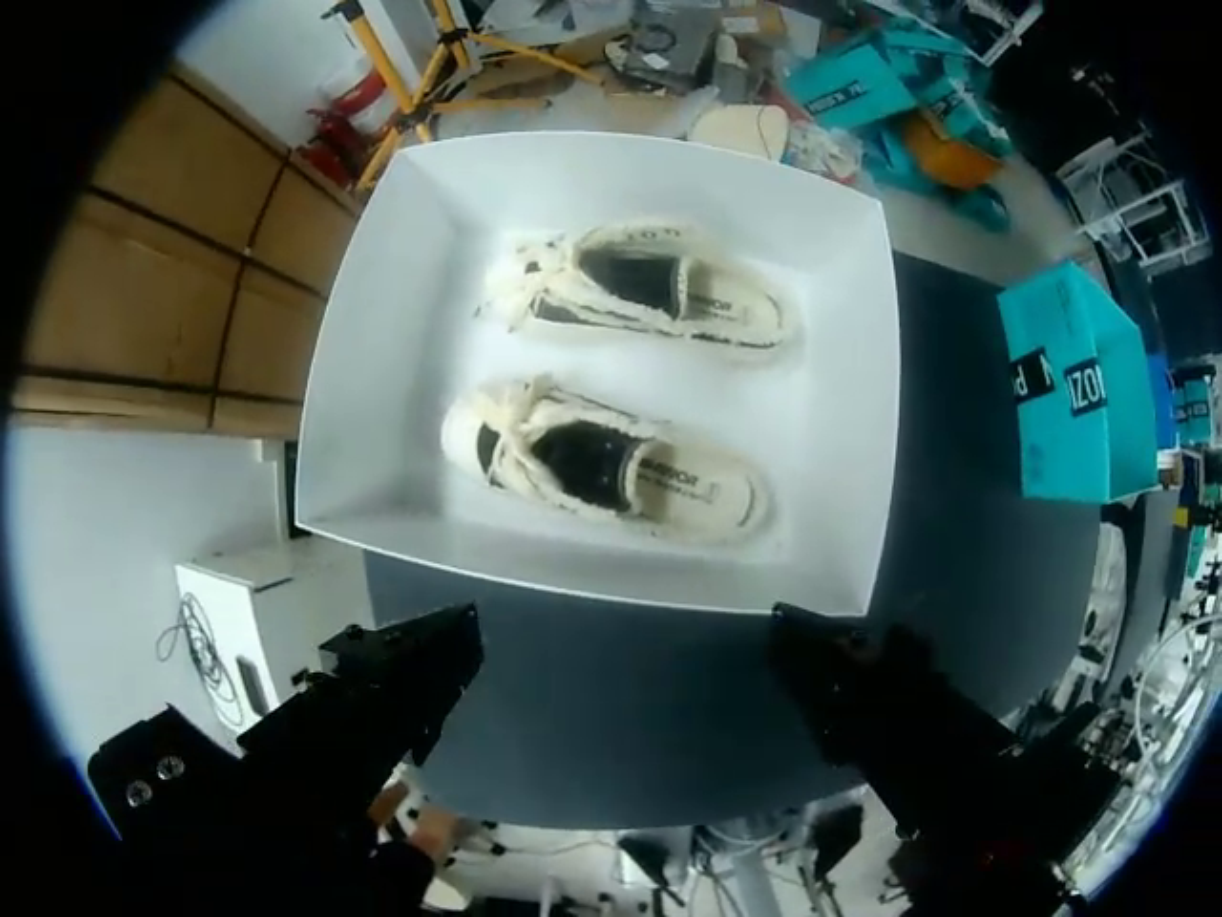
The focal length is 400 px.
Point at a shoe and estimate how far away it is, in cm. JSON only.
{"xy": [583, 457], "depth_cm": 27.6}
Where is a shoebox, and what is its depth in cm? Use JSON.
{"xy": [405, 344], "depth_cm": 30.8}
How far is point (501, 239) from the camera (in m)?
0.34
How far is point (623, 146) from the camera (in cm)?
20.8
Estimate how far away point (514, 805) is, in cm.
35.0
